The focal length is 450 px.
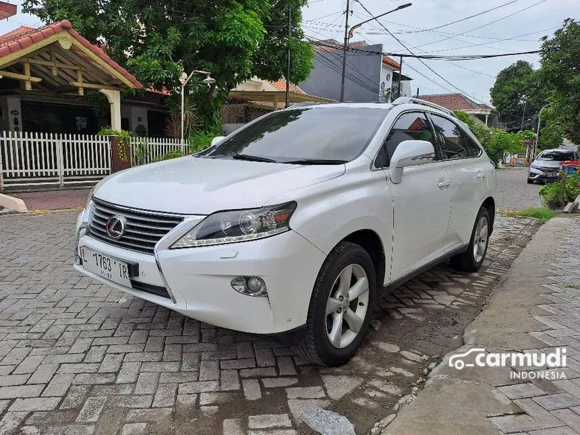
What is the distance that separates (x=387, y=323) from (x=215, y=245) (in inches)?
72.8

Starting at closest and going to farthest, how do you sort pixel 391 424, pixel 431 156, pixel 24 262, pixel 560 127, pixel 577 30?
pixel 391 424
pixel 431 156
pixel 24 262
pixel 577 30
pixel 560 127

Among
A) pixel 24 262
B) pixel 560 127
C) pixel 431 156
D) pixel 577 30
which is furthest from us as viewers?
pixel 560 127

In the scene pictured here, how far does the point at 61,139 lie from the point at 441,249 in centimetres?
1068

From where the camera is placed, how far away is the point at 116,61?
44.5 ft

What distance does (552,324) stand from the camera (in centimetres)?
344

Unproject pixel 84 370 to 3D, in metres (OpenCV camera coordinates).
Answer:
(-1.25, 0.93, 2.74)

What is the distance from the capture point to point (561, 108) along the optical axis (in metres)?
13.7

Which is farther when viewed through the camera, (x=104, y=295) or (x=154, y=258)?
(x=104, y=295)

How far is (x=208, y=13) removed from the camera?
44.0ft

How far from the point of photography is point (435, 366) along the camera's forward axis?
292 centimetres

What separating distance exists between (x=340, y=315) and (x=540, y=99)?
5858 cm

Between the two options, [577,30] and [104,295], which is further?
[577,30]

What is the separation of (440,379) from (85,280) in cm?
335

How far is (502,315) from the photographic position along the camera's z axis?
3650mm

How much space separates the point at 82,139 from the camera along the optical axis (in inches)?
468

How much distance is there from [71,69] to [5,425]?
11481 millimetres

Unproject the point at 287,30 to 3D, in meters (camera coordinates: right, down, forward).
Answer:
(-0.09, -6.79, 16.31)

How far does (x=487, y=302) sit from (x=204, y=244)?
2.97m

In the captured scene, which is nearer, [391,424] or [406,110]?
[391,424]

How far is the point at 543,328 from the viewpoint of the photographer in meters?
3.36

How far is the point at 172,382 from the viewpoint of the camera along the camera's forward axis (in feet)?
8.68

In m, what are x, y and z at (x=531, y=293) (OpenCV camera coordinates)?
(2.22, 0.70, 4.13)
